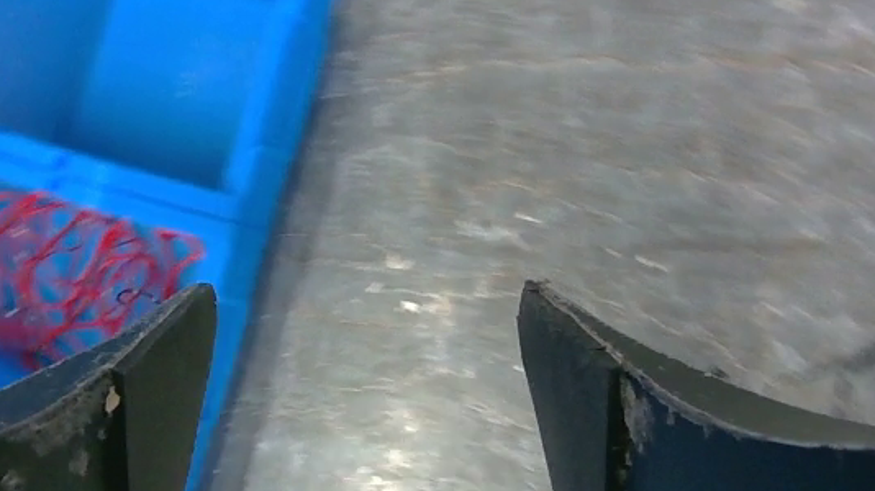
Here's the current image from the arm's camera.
How far off is the red coil from the hand's fingertips?
A) 382 mm
B) 266 mm
Answer: A) 382 mm
Would the gripper have to move left or right to meet the glossy blue bin at (112, 49)?
A) right
B) left
Answer: B) left
The glossy blue bin at (112, 49): still ahead of the fingertips after they advance 200 mm in the direction they face?
A) Yes
B) No
Answer: A) Yes
